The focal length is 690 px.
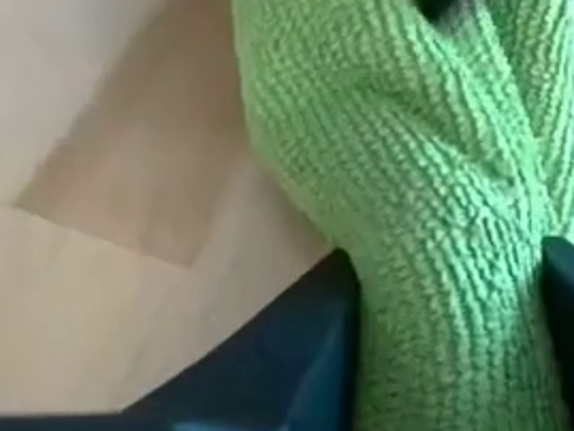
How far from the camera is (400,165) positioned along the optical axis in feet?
0.296

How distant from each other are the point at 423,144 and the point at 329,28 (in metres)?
0.022

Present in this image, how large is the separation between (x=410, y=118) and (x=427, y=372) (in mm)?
33

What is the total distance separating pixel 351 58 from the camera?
96 mm

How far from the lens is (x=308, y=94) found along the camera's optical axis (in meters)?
0.098

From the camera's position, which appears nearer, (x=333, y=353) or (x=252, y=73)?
(x=333, y=353)

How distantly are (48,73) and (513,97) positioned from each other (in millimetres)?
78

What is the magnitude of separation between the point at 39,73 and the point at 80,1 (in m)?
0.015

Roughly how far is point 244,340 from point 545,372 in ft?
0.124

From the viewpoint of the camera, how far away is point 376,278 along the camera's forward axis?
88 millimetres

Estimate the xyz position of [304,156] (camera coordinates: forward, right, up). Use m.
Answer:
(0.097, 0.003, 0.008)

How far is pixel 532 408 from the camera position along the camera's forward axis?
0.082 m

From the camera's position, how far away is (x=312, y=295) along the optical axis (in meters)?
0.086

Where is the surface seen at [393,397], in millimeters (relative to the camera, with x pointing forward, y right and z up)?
(84, 13, -22)

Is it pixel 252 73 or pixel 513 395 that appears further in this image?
pixel 252 73

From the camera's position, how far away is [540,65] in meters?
0.099

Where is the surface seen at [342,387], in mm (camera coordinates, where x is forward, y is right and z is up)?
(82, 7, -20)

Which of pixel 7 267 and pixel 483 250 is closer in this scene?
pixel 483 250

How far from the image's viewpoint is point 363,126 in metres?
0.093

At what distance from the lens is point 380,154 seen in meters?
0.091

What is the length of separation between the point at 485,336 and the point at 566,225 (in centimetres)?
2.8
